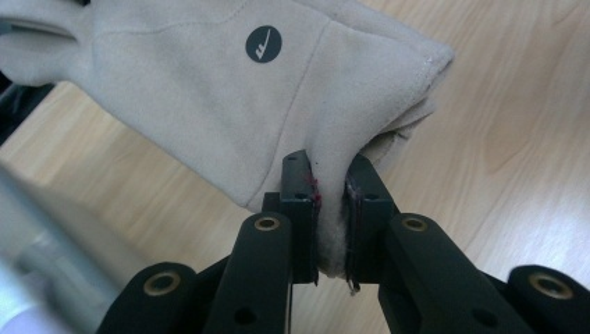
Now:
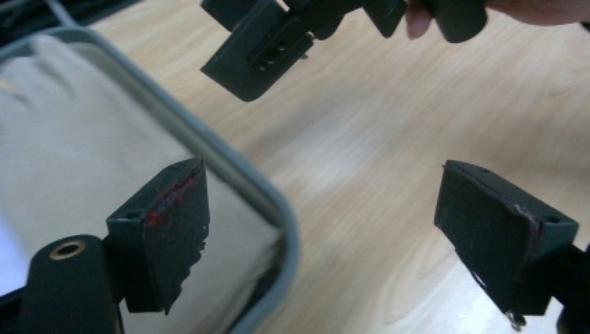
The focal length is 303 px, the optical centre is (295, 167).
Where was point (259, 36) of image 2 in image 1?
moved
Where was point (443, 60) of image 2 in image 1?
[401, 22]
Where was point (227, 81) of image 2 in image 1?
moved
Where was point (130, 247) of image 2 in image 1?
on the gripper
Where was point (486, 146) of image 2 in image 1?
[477, 127]
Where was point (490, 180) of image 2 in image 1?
on the gripper
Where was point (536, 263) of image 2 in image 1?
on the gripper
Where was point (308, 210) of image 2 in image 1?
hidden
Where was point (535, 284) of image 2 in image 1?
on the gripper
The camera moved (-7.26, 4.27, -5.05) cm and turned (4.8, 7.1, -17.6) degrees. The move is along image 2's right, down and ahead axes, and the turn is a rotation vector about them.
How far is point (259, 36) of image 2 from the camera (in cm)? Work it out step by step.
Match in image 1: it moved, so can't triangulate
Estimated depth ≈ 11.0 cm
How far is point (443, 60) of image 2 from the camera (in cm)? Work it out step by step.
Match in image 1: (401, 22)
Lens distortion: small
Corrected for the turn = (401, 22) rotated by (-4.8, -7.1, 17.6) degrees = (390, 87)
Disparity in x = 390 − 443 = -53 px
Pixels from centre = 390 − 295 = 95 px
Depth = (focal length × move right − pixels from centre × move ahead) ÷ disparity = (303 × (-7.26) − 95 × (-5.05)) ÷ (-53) = (-2199.78 − (-479.75)) ÷ (-53) = -1720.03 ÷ (-53) = 32.5 cm
